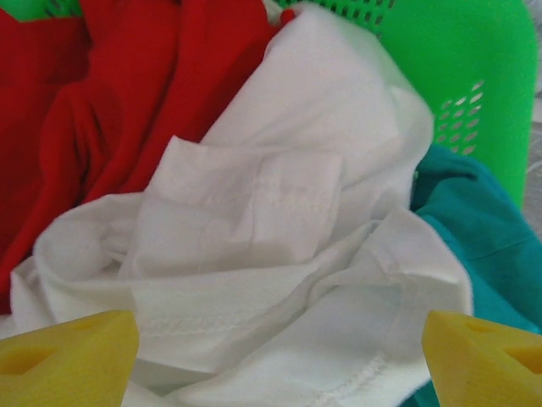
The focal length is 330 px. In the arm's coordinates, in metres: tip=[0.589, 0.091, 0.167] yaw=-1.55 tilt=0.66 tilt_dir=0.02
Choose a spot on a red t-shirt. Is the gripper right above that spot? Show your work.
Red t-shirt: pixel (128, 84)
Spot straight below the gripper: (279, 320)
Offset right in the image ≈ -0.058 m
Offset up in the image ≈ 0.087 m
Image right, in the arm's axes = (cos(yaw), sin(yaw)) = (cos(-1.55), sin(-1.55)) = (0.021, -1.000)
Image up, in the arm's axes = (-sin(yaw), cos(yaw)) = (1.000, 0.021)
Move = offset right × image right + offset up × image up = -0.058 × (0.021, -1.000) + 0.087 × (1.000, 0.021) = (0.086, 0.060) m
Target = tip + move = (0.589, 0.091) + (0.086, 0.060) = (0.675, 0.151) m
Length of the move = √(0.086² + 0.060²) = 0.105 m
Lined up (within 0.02 m)? 0.105 ≥ 0.02, so no
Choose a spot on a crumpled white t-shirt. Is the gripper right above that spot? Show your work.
Crumpled white t-shirt: pixel (279, 212)
Spot straight below the gripper: (279, 320)
Offset right in the image ≈ 0.001 m
Offset up in the image ≈ 0.037 m
Image right, in the arm's axes = (cos(yaw), sin(yaw)) = (cos(-1.55), sin(-1.55)) = (0.021, -1.000)
Image up, in the arm's axes = (-sin(yaw), cos(yaw)) = (1.000, 0.021)
Move = offset right × image right + offset up × image up = 0.001 × (0.021, -1.000) + 0.037 × (1.000, 0.021) = (0.037, 0.000) m
Target = tip + move = (0.589, 0.091) + (0.037, 0.000) = (0.626, 0.091) m
Length of the move = √(0.037² + 0.000²) = 0.037 m
Lined up (within 0.02 m)? 0.037 ≥ 0.02, so no
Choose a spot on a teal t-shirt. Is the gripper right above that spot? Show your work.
Teal t-shirt: pixel (483, 220)
Spot straight below the gripper: (279, 320)
Offset right in the image ≈ 0.085 m
Offset up in the image ≈ 0.037 m
Image right, in the arm's axes = (cos(yaw), sin(yaw)) = (cos(-1.55), sin(-1.55)) = (0.021, -1.000)
Image up, in the arm's axes = (-sin(yaw), cos(yaw)) = (1.000, 0.021)
Move = offset right × image right + offset up × image up = 0.085 × (0.021, -1.000) + 0.037 × (1.000, 0.021) = (0.039, -0.084) m
Target = tip + move = (0.589, 0.091) + (0.039, -0.084) = (0.628, 0.007) m
Length of the move = √(0.039² + (-0.084)²) = 0.093 m
Lined up (within 0.02 m)? 0.093 ≥ 0.02, so no
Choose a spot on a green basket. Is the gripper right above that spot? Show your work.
Green basket: pixel (474, 60)
Spot straight below the gripper: (279, 320)
Offset right in the image ≈ 0.102 m
Offset up in the image ≈ 0.123 m
Image right, in the arm's axes = (cos(yaw), sin(yaw)) = (cos(-1.55), sin(-1.55)) = (0.021, -1.000)
Image up, in the arm's axes = (-sin(yaw), cos(yaw)) = (1.000, 0.021)
Move = offset right × image right + offset up × image up = 0.102 × (0.021, -1.000) + 0.123 × (1.000, 0.021) = (0.125, -0.099) m
Target = tip + move = (0.589, 0.091) + (0.125, -0.099) = (0.714, -0.008) m
Length of the move = √(0.125² + (-0.099)²) = 0.159 m
Lined up (within 0.02 m)? 0.159 ≥ 0.02, so no
